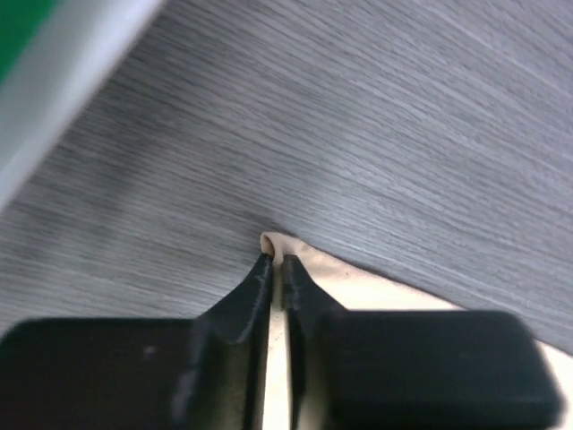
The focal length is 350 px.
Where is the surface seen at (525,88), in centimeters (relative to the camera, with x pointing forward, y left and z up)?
(15.3, -10.5, 5.7)

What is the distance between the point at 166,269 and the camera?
0.146 metres

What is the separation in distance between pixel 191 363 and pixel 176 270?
4.80 inches

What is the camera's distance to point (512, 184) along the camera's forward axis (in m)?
0.167

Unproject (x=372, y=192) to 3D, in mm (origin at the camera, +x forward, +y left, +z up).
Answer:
(154, -37, 11)

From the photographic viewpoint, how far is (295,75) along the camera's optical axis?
132mm

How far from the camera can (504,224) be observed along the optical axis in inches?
6.83

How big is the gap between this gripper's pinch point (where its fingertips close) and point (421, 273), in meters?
0.074

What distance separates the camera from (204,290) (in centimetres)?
15.2

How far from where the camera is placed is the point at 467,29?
140 millimetres

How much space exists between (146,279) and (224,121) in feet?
0.236

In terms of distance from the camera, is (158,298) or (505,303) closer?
(158,298)

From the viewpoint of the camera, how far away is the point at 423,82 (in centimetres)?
14.3

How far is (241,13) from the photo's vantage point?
0.401ft

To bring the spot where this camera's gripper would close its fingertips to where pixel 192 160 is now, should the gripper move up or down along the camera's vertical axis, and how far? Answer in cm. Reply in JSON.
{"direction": "up", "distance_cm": 4.0}

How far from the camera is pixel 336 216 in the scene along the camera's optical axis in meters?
0.154

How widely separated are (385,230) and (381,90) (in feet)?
0.199

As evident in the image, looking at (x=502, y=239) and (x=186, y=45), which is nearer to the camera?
(x=186, y=45)

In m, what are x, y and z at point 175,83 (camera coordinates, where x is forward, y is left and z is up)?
(0.125, 0.040, 0.048)

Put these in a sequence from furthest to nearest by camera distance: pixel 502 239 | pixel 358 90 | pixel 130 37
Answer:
pixel 502 239 → pixel 358 90 → pixel 130 37

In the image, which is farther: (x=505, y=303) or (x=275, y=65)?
(x=505, y=303)

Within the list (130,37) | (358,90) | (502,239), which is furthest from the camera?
(502,239)

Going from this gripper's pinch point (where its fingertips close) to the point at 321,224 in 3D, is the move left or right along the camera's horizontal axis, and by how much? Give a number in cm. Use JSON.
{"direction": "right", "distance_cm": 1.8}

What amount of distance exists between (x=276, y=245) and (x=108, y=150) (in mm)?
74

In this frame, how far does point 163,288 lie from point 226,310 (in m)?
0.074

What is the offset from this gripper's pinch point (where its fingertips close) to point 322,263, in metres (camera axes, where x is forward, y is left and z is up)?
(0.009, -0.019, -0.003)

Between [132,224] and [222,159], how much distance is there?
0.044 meters
